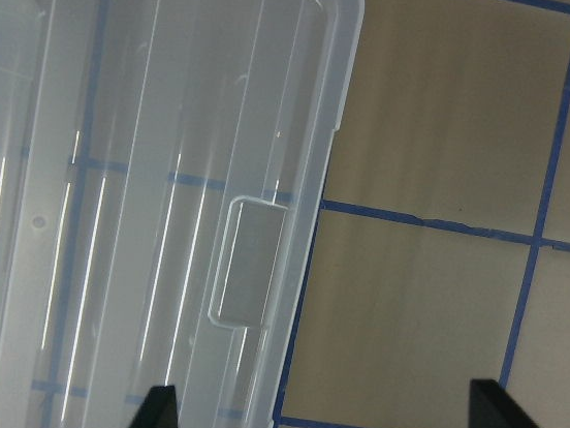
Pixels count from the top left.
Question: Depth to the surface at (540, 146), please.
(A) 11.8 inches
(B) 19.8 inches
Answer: B

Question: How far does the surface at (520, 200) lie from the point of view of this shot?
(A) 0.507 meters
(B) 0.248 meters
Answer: A

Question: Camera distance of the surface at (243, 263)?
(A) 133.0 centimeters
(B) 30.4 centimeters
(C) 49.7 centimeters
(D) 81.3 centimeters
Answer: C

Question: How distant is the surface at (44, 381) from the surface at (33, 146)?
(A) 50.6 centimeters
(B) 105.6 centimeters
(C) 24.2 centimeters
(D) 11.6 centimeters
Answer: C

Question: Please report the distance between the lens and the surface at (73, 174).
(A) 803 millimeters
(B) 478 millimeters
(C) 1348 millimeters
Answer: B

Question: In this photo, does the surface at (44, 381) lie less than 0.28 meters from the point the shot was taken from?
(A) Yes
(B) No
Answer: B

